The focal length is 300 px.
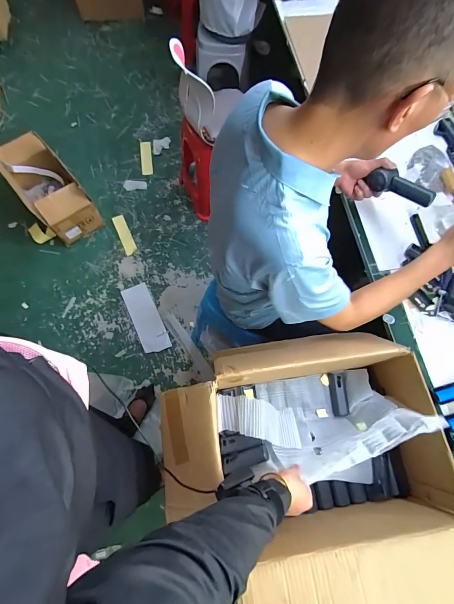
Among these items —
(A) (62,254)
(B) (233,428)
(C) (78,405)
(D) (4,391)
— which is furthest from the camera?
(A) (62,254)

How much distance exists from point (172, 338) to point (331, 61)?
48.20 inches

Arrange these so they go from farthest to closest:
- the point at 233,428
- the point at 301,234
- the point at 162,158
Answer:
the point at 162,158, the point at 233,428, the point at 301,234

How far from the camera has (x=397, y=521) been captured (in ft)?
1.87

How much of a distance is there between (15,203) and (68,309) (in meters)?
0.67

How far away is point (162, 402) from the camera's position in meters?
0.68

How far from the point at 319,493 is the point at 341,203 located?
787 mm

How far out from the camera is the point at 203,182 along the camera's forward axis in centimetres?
170.5

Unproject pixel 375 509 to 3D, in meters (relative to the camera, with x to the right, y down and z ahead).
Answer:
(0.317, 0.443, 0.646)

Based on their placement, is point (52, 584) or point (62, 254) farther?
point (62, 254)

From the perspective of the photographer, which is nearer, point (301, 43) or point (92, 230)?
point (301, 43)

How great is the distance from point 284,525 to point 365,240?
721mm

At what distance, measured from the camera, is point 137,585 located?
216 millimetres

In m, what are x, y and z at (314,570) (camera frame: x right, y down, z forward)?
(0.145, 0.444, 0.499)

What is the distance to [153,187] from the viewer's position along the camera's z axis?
70.22 inches

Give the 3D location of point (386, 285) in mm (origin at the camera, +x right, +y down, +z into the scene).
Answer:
(353, -38, 672)

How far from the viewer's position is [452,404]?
66.0cm

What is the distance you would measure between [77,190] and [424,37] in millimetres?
1479

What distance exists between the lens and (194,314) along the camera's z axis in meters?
1.49

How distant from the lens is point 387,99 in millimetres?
390

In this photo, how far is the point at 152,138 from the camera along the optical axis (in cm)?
195.6

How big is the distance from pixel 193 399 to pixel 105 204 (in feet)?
4.96

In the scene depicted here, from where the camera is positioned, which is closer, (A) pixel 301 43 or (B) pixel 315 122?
(B) pixel 315 122
